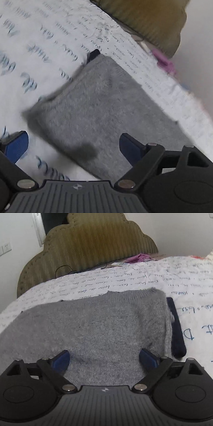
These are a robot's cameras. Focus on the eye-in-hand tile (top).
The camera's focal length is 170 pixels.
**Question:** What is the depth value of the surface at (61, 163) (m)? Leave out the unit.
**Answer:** 0.151

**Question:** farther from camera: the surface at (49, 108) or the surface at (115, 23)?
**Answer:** surface at (115, 23)

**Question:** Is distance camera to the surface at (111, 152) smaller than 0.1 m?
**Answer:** no

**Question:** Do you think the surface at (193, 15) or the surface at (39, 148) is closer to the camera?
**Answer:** surface at (39, 148)

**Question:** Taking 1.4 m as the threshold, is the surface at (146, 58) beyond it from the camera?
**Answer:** no

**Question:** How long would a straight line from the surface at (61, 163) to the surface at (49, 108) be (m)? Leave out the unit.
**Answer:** 0.057

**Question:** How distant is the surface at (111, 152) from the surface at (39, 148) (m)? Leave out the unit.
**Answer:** 0.089

